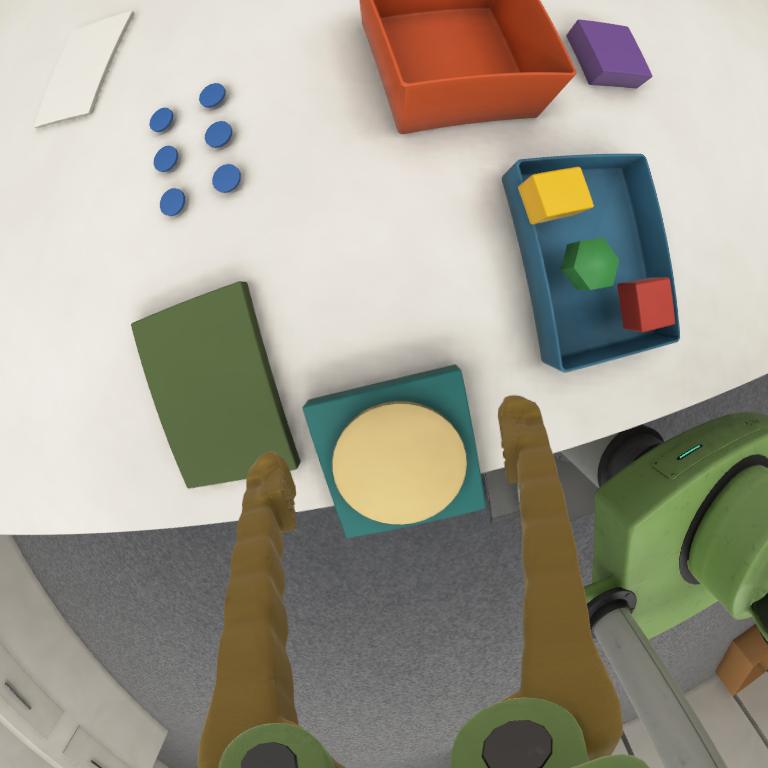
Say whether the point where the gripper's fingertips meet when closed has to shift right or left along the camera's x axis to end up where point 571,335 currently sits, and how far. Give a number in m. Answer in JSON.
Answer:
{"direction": "right", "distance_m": 0.172}

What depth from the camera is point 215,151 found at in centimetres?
29.4

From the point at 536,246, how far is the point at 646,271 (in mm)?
147

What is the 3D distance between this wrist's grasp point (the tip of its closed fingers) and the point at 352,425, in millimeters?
144

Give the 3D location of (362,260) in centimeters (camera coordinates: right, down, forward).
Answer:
(-1.9, -10.7, 31.9)

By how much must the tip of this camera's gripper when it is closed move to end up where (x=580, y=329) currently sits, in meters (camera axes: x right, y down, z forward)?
(0.182, -0.081, 0.155)

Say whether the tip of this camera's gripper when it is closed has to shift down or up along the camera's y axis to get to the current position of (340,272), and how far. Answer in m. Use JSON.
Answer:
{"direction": "up", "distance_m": 0.127}

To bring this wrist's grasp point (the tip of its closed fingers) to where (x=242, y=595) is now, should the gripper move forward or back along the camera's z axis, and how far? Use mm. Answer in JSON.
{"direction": "back", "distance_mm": 92}

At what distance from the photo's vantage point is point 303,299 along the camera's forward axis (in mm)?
327

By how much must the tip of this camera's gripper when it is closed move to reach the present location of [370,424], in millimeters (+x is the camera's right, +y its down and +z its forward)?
(-15, 3, 137)

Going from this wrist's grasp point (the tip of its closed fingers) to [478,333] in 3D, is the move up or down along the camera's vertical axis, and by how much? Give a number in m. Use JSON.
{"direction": "up", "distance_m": 0.075}

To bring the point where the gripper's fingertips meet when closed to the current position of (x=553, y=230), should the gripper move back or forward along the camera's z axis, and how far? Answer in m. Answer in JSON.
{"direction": "forward", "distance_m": 0.135}

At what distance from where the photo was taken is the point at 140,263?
12.54 inches

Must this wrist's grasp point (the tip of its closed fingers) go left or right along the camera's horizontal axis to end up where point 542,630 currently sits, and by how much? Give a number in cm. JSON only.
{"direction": "right", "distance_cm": 2.3}

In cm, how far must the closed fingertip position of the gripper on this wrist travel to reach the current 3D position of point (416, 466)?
15.1

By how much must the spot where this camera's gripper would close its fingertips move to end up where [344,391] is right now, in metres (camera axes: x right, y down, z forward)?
(-0.040, -0.023, 0.169)

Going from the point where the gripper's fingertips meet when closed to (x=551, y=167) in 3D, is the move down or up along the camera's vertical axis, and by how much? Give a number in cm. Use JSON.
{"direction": "up", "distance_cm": 22.2}

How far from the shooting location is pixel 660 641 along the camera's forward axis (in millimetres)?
1425

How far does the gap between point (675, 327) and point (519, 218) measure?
18.4 centimetres

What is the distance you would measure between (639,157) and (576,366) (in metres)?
0.210
